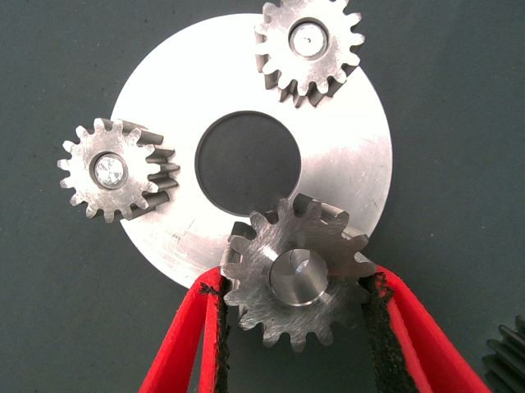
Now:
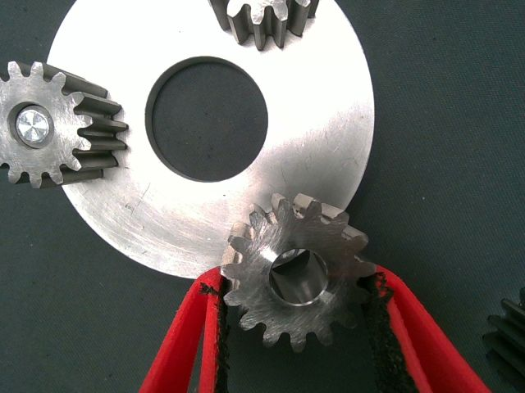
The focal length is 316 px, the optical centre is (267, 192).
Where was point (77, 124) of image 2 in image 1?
[148, 171]
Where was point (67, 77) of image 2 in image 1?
[141, 132]
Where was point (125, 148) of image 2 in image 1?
[176, 186]
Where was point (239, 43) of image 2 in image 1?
[279, 101]
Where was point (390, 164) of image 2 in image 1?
[404, 205]
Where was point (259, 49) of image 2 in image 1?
[296, 106]
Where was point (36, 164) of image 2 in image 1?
[110, 203]
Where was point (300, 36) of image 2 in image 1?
[331, 96]
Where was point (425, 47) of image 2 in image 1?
[435, 107]
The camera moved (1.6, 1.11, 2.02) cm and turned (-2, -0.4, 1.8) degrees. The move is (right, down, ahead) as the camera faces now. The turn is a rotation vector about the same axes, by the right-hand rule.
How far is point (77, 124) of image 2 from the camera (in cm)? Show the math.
Match in image 1: (148, 171)
Lens distortion: small
With the camera's turn undone = (148, 171) rotated by (2, 0.4, -1.8) degrees = (149, 164)
Parallax in x = 149 − 77 = 72 px
Pixels from centre = 149 − 267 = -118 px
Depth = (focal length × move right − pixels from centre × move ahead) ÷ parallax = (316 × 1.6 − (-118) × 2.02) ÷ 72 = (505.6 − (-238.36)) ÷ 72 = 743.96 ÷ 72 = 10.3 cm
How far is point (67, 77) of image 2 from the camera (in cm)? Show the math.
Match in image 1: (141, 132)
Lens distortion: small
With the camera's turn undone = (141, 132) rotated by (2, 0.4, -1.8) degrees = (141, 125)
Parallax in x = 141 − 67 = 74 px
Pixels from centre = 141 − 267 = -126 px
Depth = (focal length × move right − pixels from centre × move ahead) ÷ parallax = (316 × 1.6 − (-126) × 2.02) ÷ 74 = (505.6 − (-254.52)) ÷ 74 = 760.12 ÷ 74 = 10.3 cm
